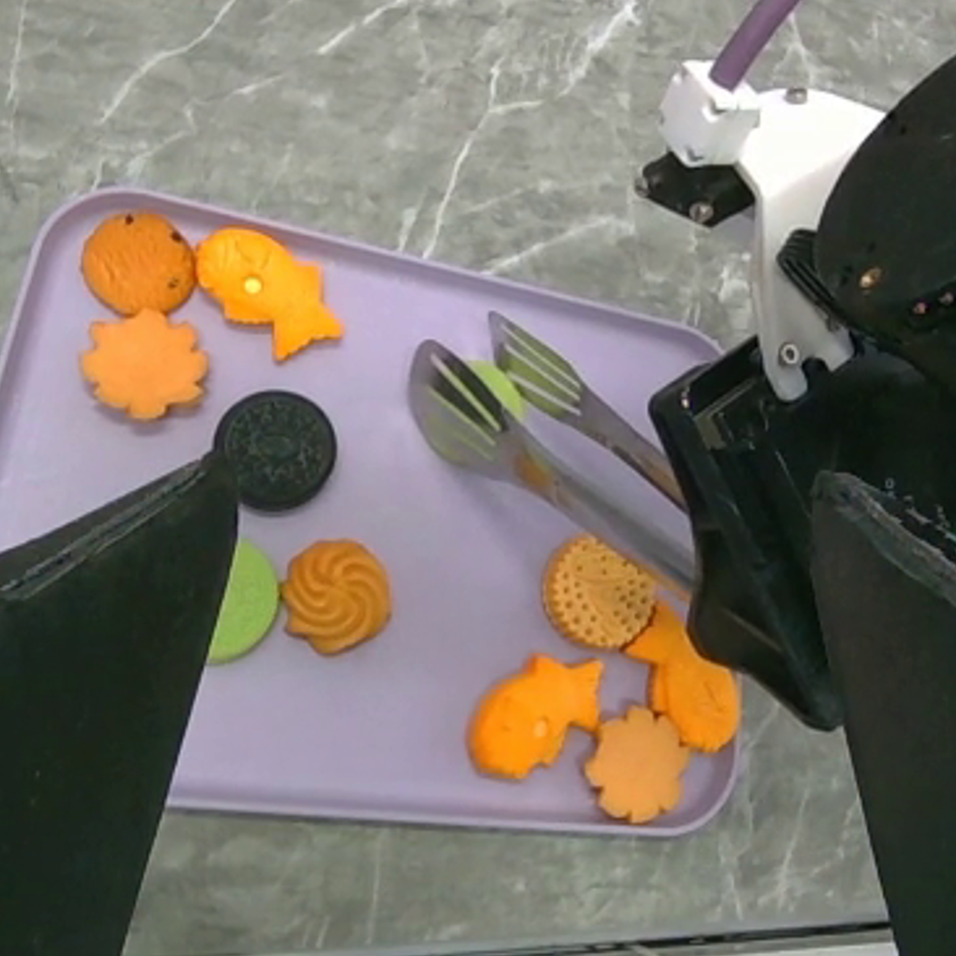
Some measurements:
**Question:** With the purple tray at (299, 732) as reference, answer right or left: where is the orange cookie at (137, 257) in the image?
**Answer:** left

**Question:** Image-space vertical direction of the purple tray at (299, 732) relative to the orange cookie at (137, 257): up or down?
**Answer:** down

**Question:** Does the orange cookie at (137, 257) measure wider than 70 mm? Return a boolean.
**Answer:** false

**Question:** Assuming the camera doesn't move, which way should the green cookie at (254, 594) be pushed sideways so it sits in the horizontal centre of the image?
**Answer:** right

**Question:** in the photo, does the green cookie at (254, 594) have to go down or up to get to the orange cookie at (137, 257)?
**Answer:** up

